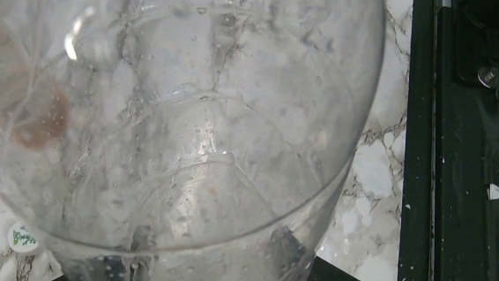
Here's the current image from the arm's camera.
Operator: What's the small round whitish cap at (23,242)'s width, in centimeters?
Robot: 1.8
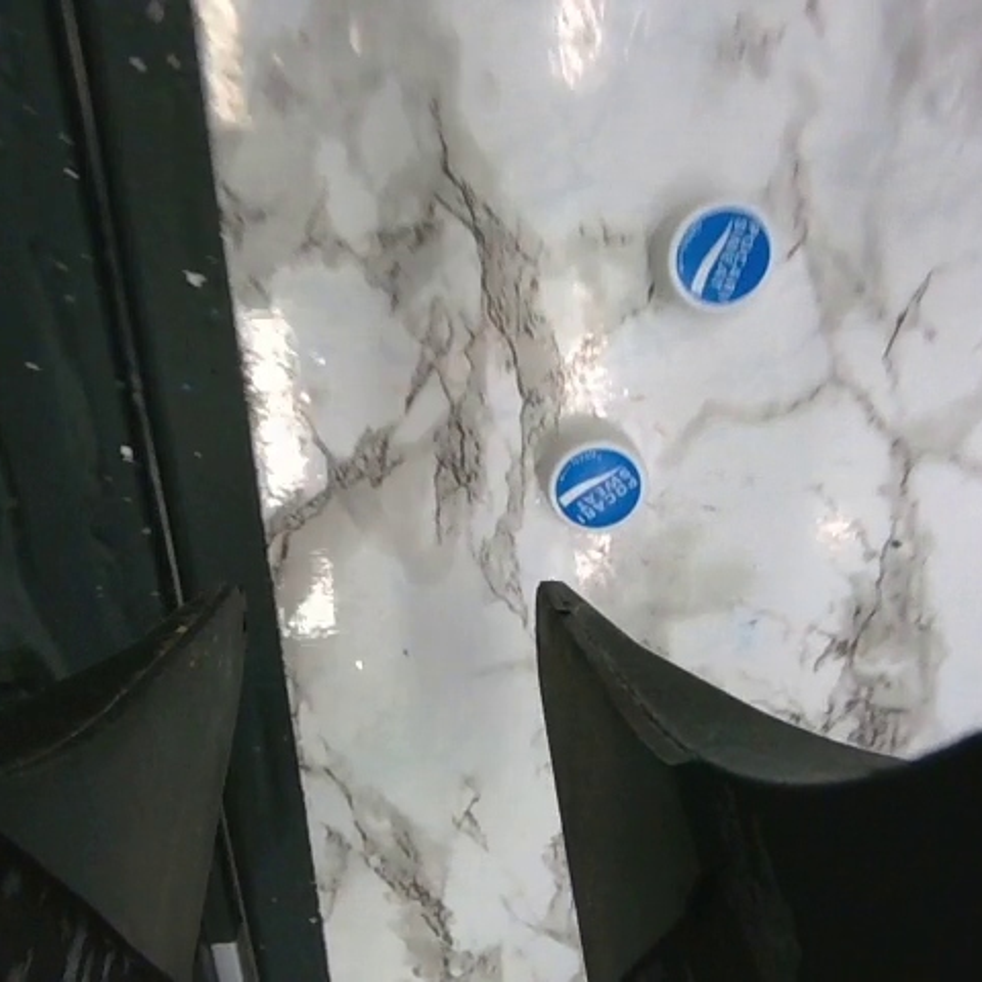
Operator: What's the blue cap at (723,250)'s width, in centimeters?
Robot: 2.5
